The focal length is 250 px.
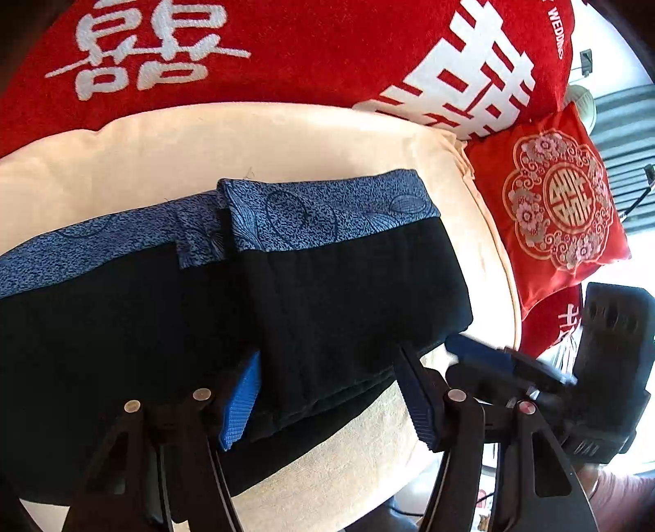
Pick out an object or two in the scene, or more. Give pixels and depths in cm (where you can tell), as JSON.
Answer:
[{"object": "blue patterned band", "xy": [328, 205]}, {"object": "cream cushion", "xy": [246, 135], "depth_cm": 20.0}, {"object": "smaller red embroidered pillow", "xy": [561, 205]}]

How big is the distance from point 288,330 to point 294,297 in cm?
1.8

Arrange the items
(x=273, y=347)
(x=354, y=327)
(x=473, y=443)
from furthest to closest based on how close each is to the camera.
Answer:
(x=354, y=327)
(x=273, y=347)
(x=473, y=443)

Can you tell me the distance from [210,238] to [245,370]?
0.085m

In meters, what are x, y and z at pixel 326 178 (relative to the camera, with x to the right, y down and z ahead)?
(-0.002, -0.097, 0.233)

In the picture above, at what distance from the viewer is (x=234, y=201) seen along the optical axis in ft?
0.426

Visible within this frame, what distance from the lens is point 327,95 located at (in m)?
0.237

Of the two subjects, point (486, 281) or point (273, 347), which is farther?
point (486, 281)

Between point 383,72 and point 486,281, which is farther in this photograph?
point 486,281

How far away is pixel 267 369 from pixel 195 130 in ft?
0.684

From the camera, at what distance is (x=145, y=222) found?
0.418ft

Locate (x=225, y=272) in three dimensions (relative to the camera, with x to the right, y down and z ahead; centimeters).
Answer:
(-6.0, -0.3, 14.0)

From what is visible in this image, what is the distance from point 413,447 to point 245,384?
0.222 m

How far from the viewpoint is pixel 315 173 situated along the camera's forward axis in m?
0.229

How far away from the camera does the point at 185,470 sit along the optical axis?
0.043 metres

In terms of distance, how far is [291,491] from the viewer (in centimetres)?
14.6

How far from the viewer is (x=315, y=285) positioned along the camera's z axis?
14.3 cm

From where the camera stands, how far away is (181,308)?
0.126 m
